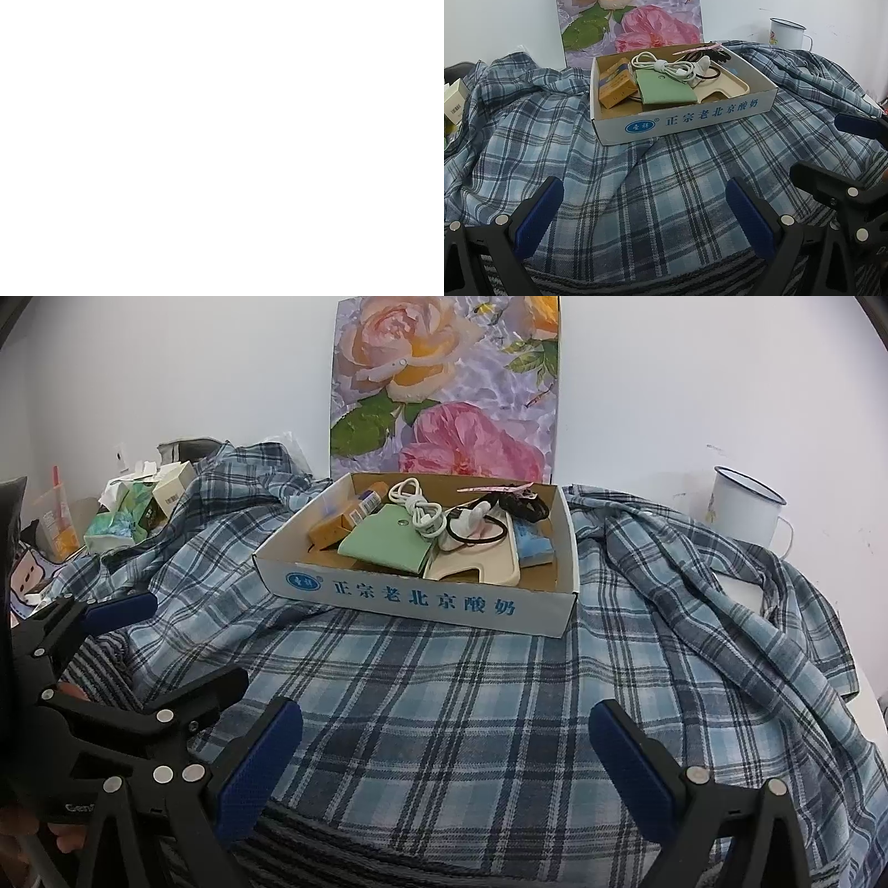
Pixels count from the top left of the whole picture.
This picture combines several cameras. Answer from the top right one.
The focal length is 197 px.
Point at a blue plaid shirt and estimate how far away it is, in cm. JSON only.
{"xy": [639, 193], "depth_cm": 16.8}
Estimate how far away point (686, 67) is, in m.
0.265
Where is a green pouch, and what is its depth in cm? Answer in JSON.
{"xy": [664, 92], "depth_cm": 24.6}
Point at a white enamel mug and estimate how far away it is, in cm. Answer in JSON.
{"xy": [787, 32], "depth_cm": 34.7}
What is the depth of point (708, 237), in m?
0.127
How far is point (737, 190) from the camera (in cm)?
9.2
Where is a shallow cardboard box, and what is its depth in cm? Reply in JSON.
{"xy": [690, 120], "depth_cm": 21.3}
